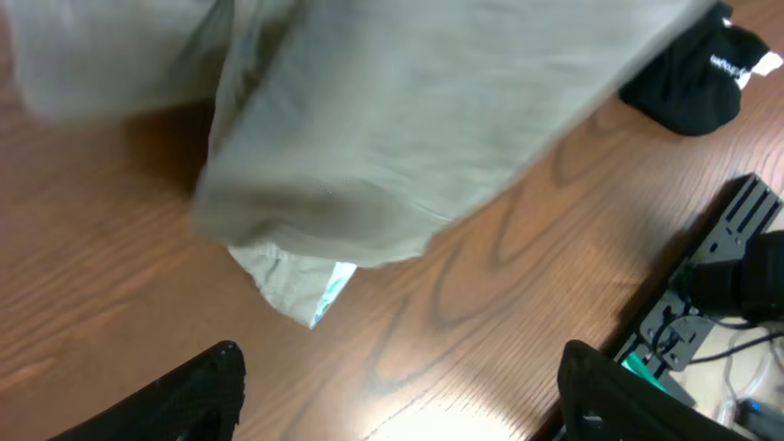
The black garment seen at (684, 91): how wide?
Maybe 17.3 centimetres.
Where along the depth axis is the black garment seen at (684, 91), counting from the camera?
The camera is 51.3 centimetres from the black garment seen at (684, 91).
